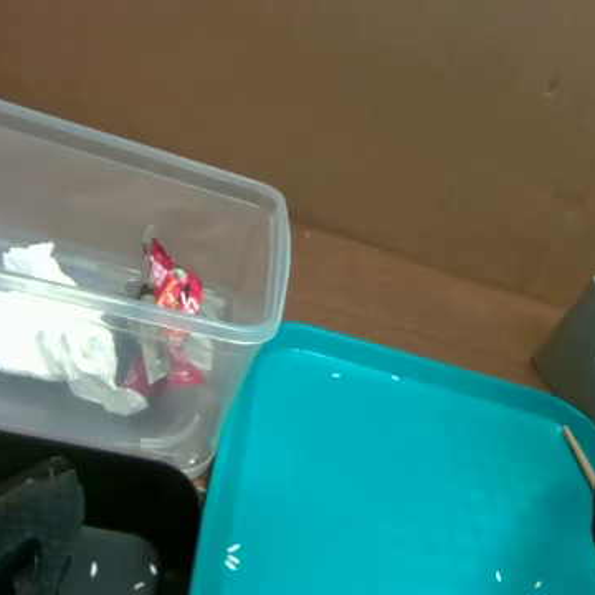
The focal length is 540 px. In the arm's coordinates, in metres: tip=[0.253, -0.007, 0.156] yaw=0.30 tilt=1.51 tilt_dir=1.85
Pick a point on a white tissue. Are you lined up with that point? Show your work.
White tissue: pixel (28, 336)
Where the gripper would land, going straight down: below the picture
Offset right in the picture ~ -0.123 m
Offset up in the picture ~ 0.165 m
Picture right, in the arm's axes = (cos(yaw), sin(yaw)) = (cos(0.30), sin(0.30)) = (0.955, 0.296)
Picture up, in the arm's axes = (-sin(yaw), cos(yaw)) = (-0.296, 0.955)
Move = offset right * picture right + offset up * picture up = -0.123 * (0.955, 0.296) + 0.165 * (-0.296, 0.955) = (-0.166, 0.121) m
New position = tip + move = (0.253, -0.007) + (-0.166, 0.121) = (0.087, 0.114) m
Distance to move = sqrt((-0.166)**2 + 0.121**2) = 0.205 m
Lined up (within 0.02 m)? 0.205 >= 0.02, so no
